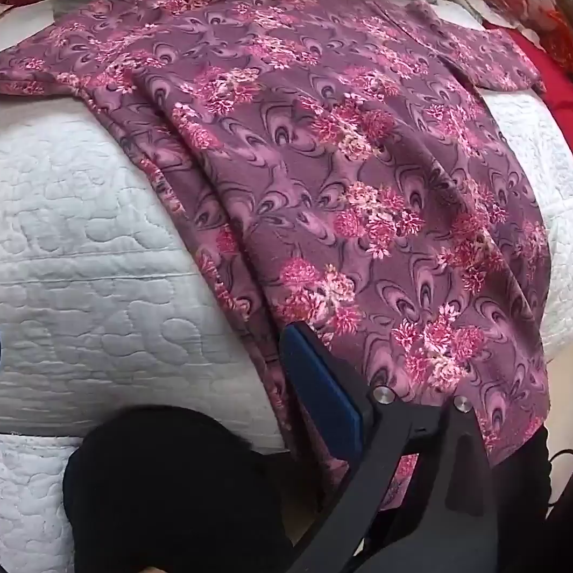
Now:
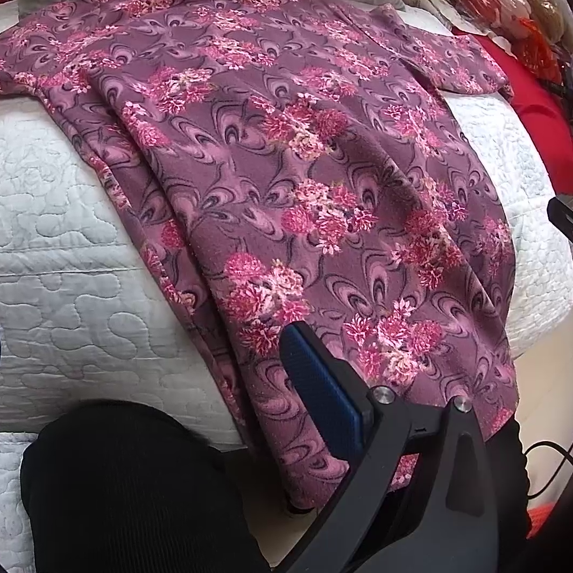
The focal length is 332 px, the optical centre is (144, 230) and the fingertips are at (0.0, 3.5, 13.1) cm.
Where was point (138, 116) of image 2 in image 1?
[189, 118]
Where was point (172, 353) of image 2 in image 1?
[224, 359]
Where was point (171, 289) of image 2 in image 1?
[226, 295]
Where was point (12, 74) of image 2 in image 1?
[54, 74]
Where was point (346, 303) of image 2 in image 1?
[395, 309]
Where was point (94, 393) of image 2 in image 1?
[143, 398]
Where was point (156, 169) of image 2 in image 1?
[210, 173]
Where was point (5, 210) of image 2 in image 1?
[53, 214]
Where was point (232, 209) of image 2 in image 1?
[286, 213]
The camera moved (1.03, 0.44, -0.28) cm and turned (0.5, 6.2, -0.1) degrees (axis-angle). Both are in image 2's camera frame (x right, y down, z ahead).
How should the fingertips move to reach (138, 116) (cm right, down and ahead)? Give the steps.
In image 1: (189, 118)
Lens distortion: too large to triangulate
Depth by eye ~ 21.4 cm
Right of the camera ~ -0.4 cm
Down from the camera ~ -7.7 cm
Offset = (right, down, depth) - fingertips = (-0.4, -7.7, 21.4) - (0.0, 3.5, 13.1) = (-0.4, -11.2, 8.3) cm
Would closing now pinch that exact spot? no
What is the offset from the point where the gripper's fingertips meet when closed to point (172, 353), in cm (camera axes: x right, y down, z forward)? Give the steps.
In image 1: (224, 359)
Lens distortion: too large to triangulate
Depth by eye ~ 17.8 cm
Right of the camera ~ 1.6 cm
Down from the camera ~ 7.0 cm
Offset = (right, down, depth) - fingertips = (1.6, 7.0, 17.8) - (0.0, 3.5, 13.1) = (1.6, 3.5, 4.7) cm
Would closing now pinch that exact spot? no
